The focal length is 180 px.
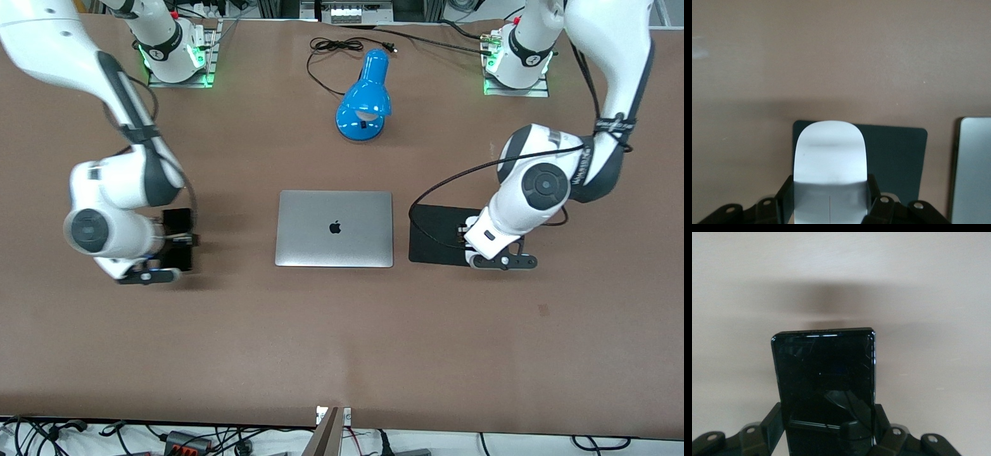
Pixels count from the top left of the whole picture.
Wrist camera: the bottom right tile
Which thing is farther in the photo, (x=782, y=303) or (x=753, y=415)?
(x=753, y=415)

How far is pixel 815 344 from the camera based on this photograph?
122mm

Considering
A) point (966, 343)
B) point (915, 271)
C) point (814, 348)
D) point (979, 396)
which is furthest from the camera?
point (979, 396)

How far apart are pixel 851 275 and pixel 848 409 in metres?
0.131

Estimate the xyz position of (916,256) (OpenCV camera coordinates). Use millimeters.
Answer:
(74, -88, 180)

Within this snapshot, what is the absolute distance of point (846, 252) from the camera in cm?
17.9

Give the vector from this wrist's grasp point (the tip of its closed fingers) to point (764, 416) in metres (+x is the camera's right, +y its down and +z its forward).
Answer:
(-0.095, 0.038, 0.081)

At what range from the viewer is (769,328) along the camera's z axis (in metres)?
0.204

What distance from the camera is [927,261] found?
0.596 feet

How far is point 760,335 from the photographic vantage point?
0.206m

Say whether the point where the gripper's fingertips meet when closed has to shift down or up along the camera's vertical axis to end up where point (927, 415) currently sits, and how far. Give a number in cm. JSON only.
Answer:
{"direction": "down", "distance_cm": 3.7}

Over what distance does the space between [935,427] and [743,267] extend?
312 millimetres

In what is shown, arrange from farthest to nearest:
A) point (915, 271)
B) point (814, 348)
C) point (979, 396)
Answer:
point (979, 396) → point (915, 271) → point (814, 348)

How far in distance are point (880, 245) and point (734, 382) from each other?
23.2 centimetres

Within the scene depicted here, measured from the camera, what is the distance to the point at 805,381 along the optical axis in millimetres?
129

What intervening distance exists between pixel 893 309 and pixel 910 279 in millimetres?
34

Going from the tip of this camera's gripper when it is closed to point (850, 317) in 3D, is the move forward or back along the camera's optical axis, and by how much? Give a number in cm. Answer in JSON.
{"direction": "forward", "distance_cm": 3.7}

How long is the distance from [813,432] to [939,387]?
6.93 inches

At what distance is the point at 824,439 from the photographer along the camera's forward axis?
0.453 feet

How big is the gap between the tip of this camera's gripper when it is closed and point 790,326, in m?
0.102

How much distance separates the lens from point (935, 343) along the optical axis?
212 millimetres

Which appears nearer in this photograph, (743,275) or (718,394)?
(743,275)

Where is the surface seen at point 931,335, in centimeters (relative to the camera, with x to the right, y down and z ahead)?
(10.3, -1.1, 20.8)

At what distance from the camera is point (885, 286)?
18.9cm

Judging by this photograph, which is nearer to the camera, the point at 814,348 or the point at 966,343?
the point at 814,348

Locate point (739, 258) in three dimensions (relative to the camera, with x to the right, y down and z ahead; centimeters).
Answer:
(-10.4, -8.6, 17.9)

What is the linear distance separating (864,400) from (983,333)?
176 mm
